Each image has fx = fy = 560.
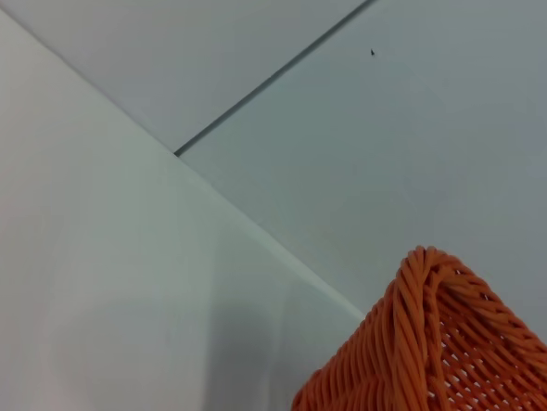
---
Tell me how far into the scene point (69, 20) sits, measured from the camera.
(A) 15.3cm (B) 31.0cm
B
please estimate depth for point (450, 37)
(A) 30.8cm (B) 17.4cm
A
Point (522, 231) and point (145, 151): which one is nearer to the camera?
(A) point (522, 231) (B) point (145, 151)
B
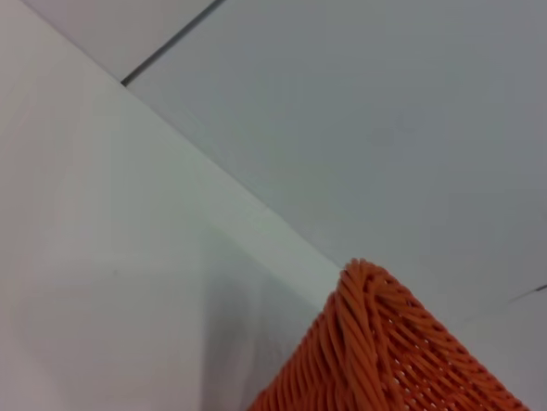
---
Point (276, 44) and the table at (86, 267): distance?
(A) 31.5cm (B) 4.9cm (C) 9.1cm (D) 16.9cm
D
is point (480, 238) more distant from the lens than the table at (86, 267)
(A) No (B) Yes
B
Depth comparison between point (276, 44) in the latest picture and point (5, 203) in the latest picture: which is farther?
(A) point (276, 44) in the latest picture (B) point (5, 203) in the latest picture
A
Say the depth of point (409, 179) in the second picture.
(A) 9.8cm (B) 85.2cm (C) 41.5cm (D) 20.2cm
C
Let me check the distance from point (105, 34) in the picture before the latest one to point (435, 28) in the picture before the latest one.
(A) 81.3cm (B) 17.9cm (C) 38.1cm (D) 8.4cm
B
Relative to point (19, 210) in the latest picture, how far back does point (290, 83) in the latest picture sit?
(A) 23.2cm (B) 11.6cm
B
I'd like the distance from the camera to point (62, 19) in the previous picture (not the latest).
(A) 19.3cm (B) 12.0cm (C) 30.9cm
C
